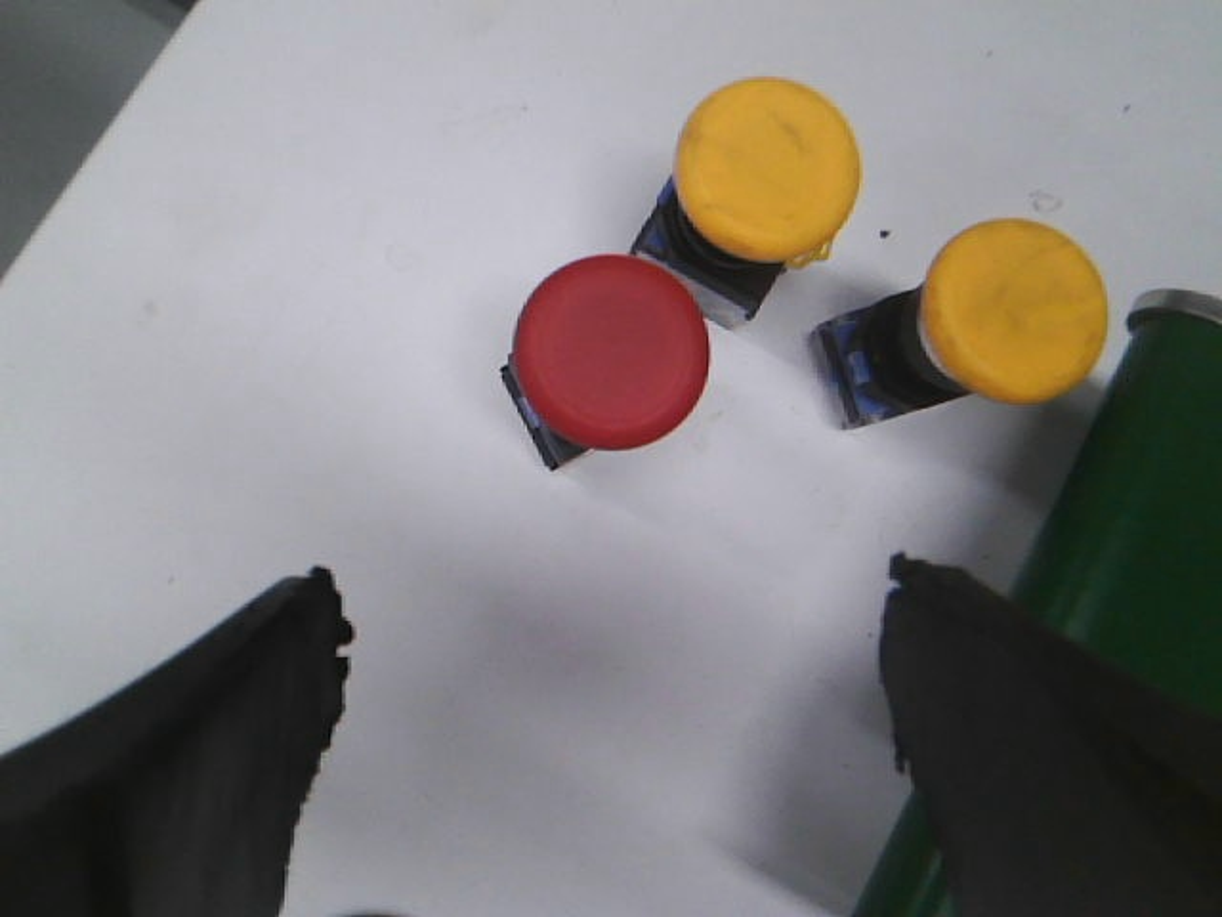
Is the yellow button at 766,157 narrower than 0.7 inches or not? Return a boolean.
False
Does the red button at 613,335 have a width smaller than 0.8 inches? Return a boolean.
False
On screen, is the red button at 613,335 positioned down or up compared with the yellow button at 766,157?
Down
